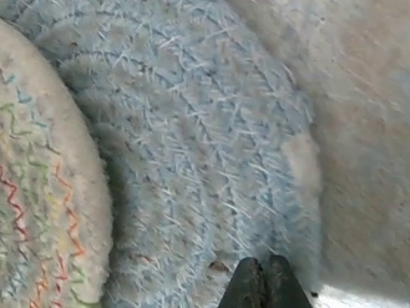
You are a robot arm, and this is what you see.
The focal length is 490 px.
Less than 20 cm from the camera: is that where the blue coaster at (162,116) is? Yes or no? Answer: yes
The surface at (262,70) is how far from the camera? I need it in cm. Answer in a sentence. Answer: Relative to the camera, the surface at (262,70) sits at a depth of 8.9 cm.
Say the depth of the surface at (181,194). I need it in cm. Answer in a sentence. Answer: Seen from the camera, the surface at (181,194) lies at a depth of 10.5 cm.
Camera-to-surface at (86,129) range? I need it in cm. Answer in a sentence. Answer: From the viewpoint of this photo, the surface at (86,129) is 10.9 cm away.
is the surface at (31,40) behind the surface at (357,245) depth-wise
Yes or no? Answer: yes
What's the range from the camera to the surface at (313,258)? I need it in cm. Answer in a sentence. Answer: The distance between the lens and the surface at (313,258) is 9.5 cm.
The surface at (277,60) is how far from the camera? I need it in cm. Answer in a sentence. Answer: As far as I can tell, the surface at (277,60) is 8.9 cm from the camera.
